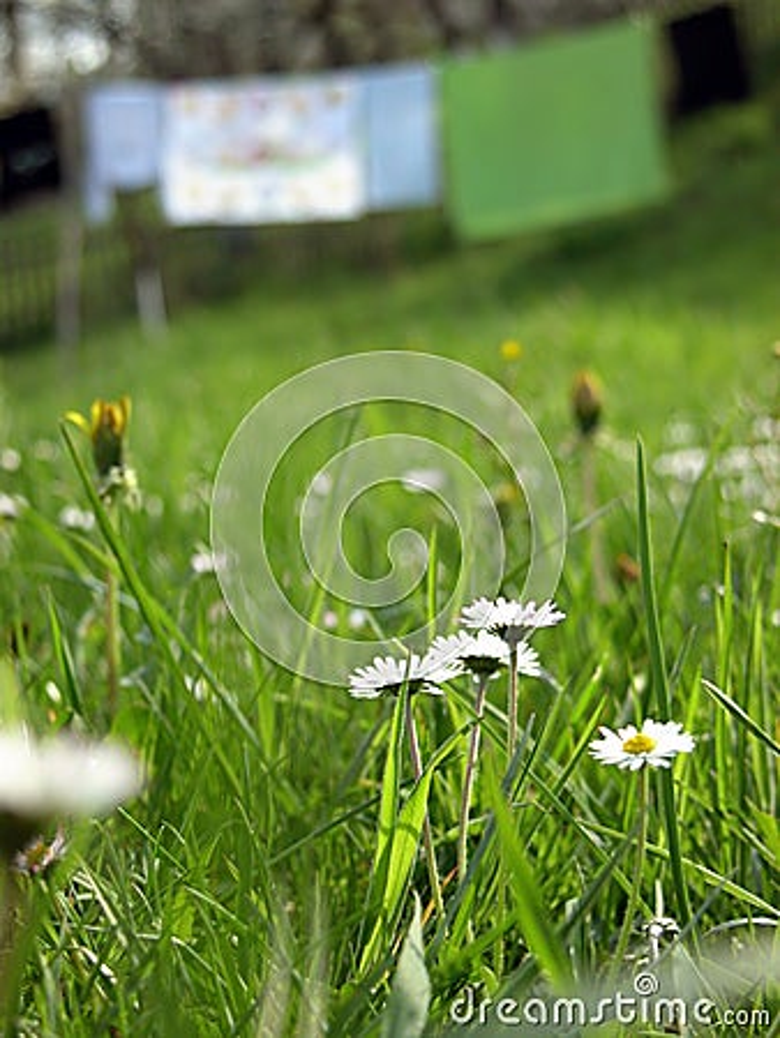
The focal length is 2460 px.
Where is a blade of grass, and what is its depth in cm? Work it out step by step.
Pixel: (661, 683)
Edges: (638, 444), (684, 923)
Span in the image = sqrt((684 - 638)**2 + (923 - 444)**2) = 481 px
True span ~ 10.2 cm
Distance from the camera = focal length * true span / span in the image = 2460 * 10.2 / 481 = 52.2 cm
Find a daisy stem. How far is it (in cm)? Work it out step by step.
Pixel: (425, 822)
Edges: (407, 695), (439, 916)
Span in the image = sqrt((439 - 407)**2 + (916 - 695)**2) = 223 px
True span ~ 4.6 cm
Distance from the camera = focal length * true span / span in the image = 2460 * 4.6 / 223 = 50.7 cm
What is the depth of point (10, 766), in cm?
39.3
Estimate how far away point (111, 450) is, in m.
0.613
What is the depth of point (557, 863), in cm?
56.5
